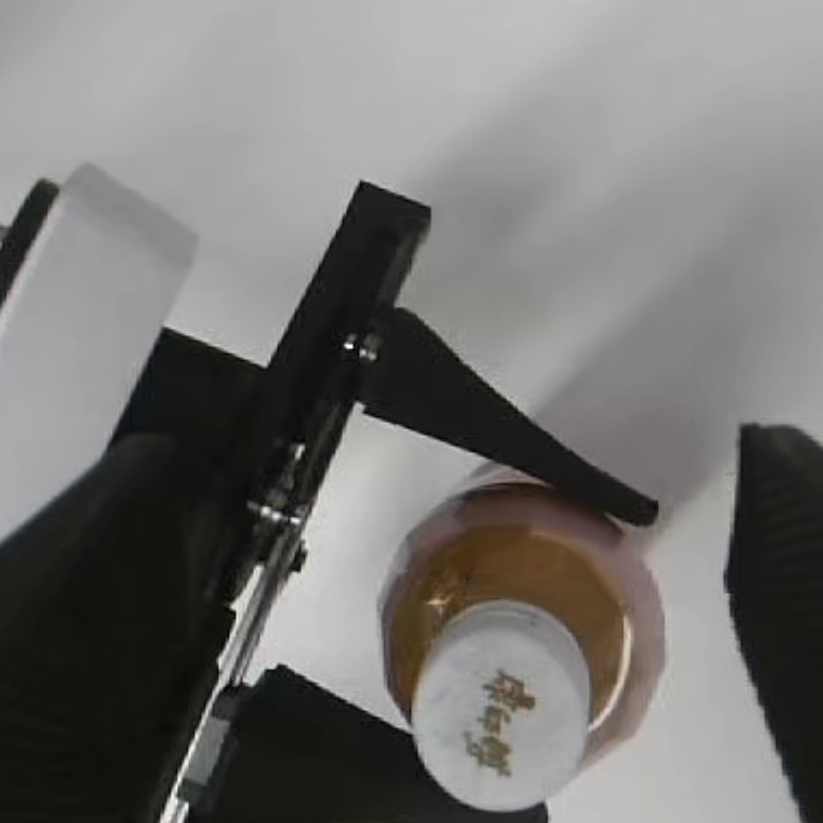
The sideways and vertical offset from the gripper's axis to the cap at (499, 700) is 0.7 centimetres right and 6.0 centimetres down.
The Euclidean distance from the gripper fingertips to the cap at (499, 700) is 6.8 centimetres.
